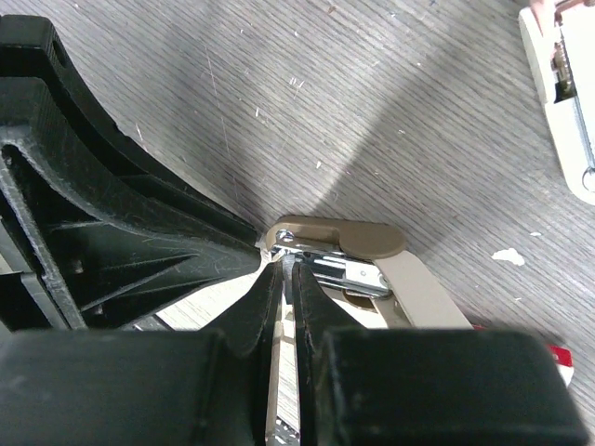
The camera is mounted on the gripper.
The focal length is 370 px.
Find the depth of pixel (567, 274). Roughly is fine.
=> ~13cm
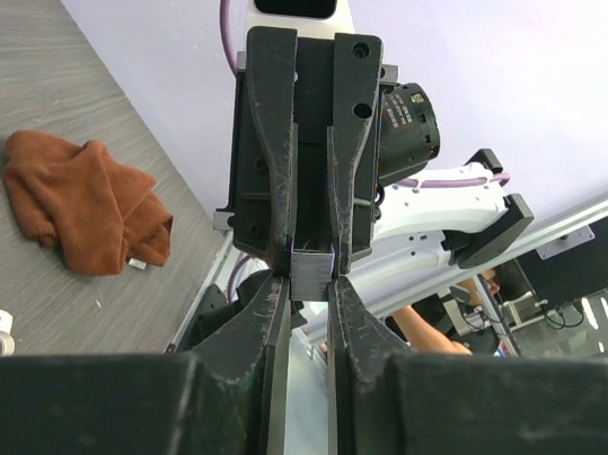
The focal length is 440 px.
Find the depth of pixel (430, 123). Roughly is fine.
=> ~29cm
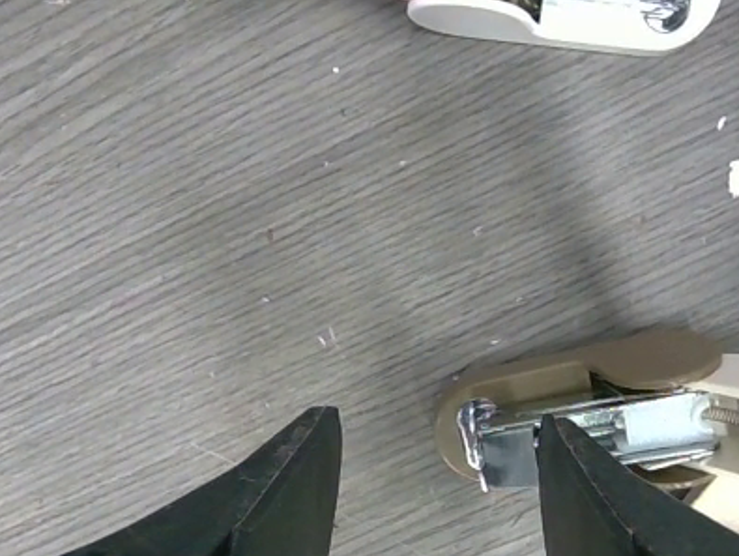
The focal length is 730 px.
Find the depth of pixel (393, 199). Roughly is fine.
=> ~18cm
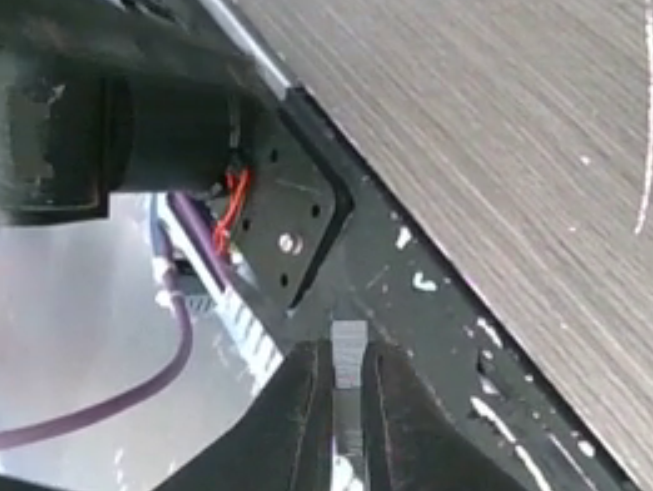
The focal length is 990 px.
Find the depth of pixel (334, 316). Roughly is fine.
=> ~43cm
